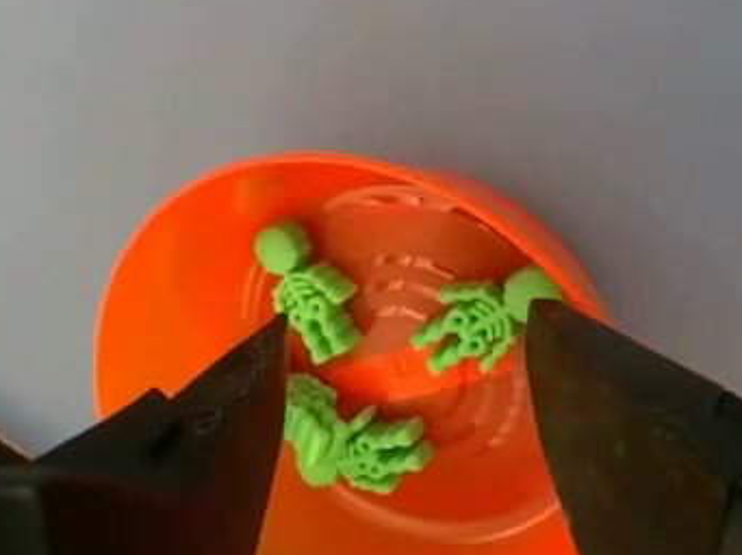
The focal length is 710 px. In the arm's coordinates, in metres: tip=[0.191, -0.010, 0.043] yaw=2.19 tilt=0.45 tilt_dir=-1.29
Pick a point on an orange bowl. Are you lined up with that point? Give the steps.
Orange bowl: at (413, 228)
Going straight down, the gripper lands at: (470, 254)
Offset right in the image ≈ -0.014 m
Offset up in the image ≈ 0.005 m
Image right, in the arm's axes = (cos(yaw), sin(yaw)) = (cos(2.19), sin(2.19)) = (-0.580, 0.814)
Image up, in the arm's axes = (-sin(yaw), cos(yaw)) = (-0.814, -0.580)
Move = offset right × image right + offset up × image up = -0.014 × (-0.580, 0.814) + 0.005 × (-0.814, -0.580) = (0.004, -0.014) m
New position = tip + move = (0.191, -0.010) + (0.004, -0.014) = (0.195, -0.024) m
Distance to move = √(0.004² + (-0.014)²) = 0.015 m
Lined up (within 0.02 m)? 0.015 < 0.02, so yes
